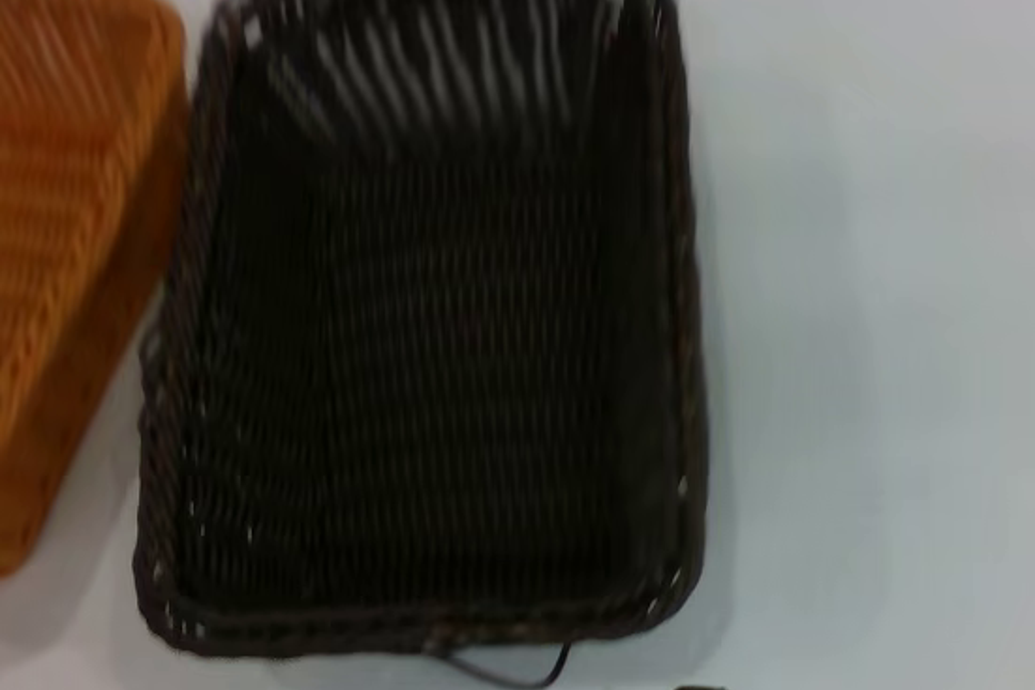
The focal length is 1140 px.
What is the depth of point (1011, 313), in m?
0.48
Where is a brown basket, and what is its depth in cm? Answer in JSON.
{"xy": [94, 96], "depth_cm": 56.5}
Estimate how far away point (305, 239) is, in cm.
52.4
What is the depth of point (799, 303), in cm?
49.8
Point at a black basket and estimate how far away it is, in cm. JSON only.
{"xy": [423, 416], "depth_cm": 49.4}
